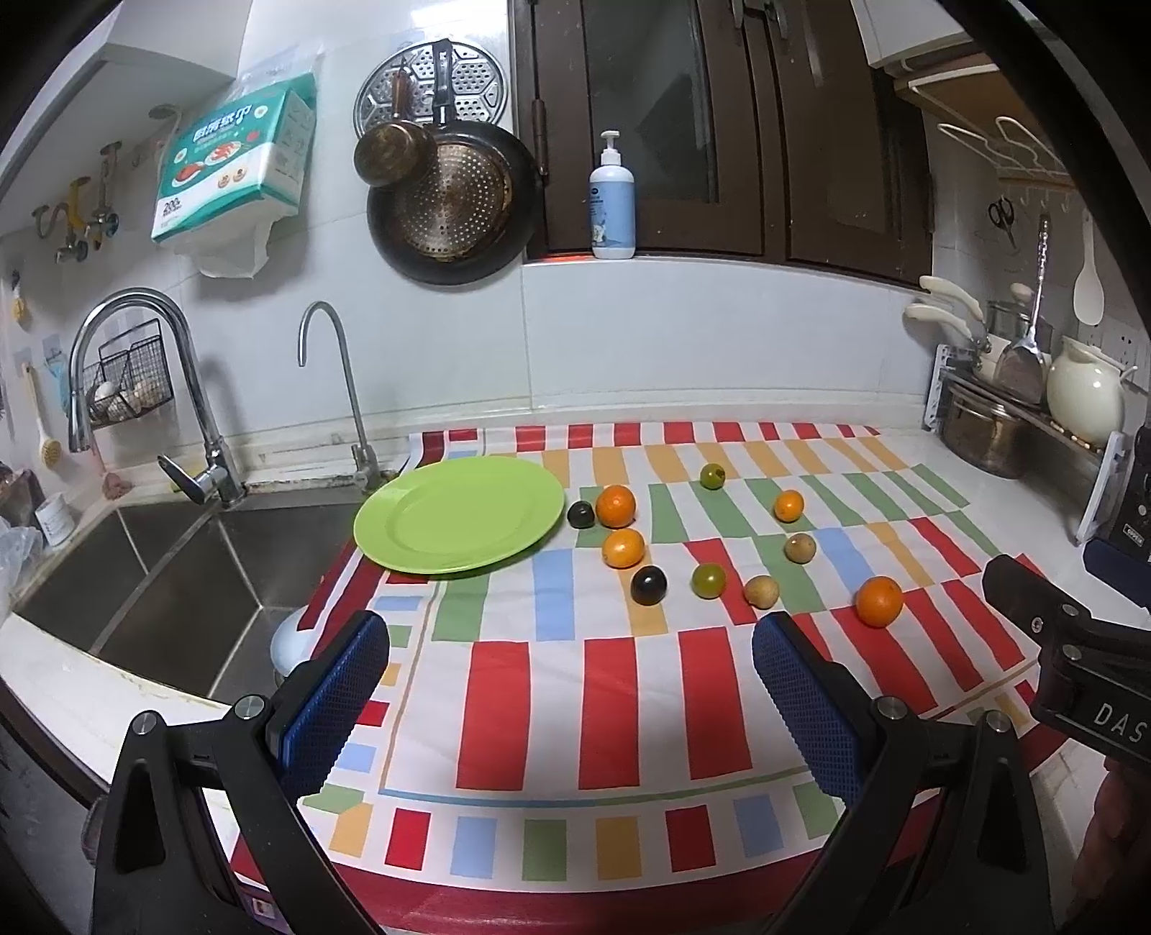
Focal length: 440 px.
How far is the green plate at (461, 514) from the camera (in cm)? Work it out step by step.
True span ≈ 21.7 cm
Opposite edges: (355, 540), (562, 489)
Apparent span = √((562 − 355)² + (540 − 489)²) = 213 px
Distance = focal length × true span / apparent span = 440 × 21.7 / 213 = 44.8 cm
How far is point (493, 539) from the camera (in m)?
0.41
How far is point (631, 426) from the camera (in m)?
0.62
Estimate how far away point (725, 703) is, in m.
0.24
